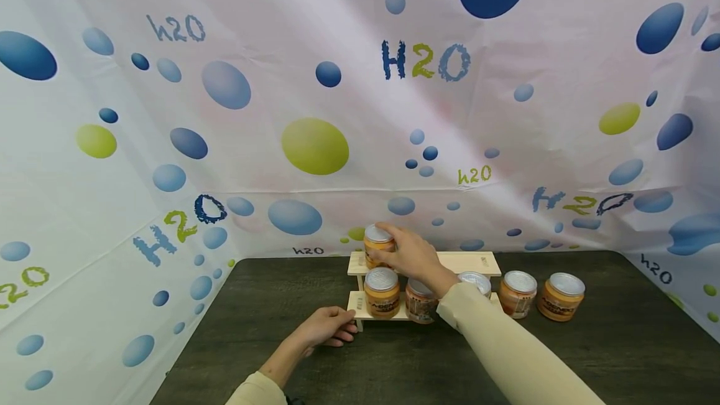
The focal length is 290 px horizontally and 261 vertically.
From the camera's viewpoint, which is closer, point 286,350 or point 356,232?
point 286,350

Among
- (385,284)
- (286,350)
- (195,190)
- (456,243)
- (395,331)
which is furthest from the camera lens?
(456,243)

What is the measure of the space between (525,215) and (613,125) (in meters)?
0.26

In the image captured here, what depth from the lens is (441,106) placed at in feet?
1.61

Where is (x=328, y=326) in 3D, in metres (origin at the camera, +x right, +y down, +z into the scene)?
(-0.054, 0.233, 0.498)

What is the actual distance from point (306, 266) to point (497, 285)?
0.45 metres

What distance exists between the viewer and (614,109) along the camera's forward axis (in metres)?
0.44

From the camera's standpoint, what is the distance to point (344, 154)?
54.5 cm

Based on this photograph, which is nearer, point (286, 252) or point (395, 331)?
point (395, 331)

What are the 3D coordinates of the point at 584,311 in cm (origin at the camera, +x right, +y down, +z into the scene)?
(46.6, 25.2, 57.9)

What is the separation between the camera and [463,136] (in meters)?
0.53

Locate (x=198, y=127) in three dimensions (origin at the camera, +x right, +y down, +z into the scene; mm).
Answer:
(-286, -148, 540)

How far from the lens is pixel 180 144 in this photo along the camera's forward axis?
570 millimetres

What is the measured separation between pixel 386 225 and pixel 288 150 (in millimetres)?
237

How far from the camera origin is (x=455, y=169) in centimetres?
55.5

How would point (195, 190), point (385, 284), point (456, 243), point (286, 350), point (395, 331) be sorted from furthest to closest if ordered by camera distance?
point (456, 243) > point (195, 190) > point (395, 331) > point (385, 284) > point (286, 350)

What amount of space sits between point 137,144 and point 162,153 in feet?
0.14

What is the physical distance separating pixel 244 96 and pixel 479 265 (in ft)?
1.78

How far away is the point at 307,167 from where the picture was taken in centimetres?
57.4

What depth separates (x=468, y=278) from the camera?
50.1 centimetres

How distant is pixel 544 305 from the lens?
0.57 meters

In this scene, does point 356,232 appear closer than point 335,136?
No

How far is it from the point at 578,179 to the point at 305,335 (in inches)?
22.98
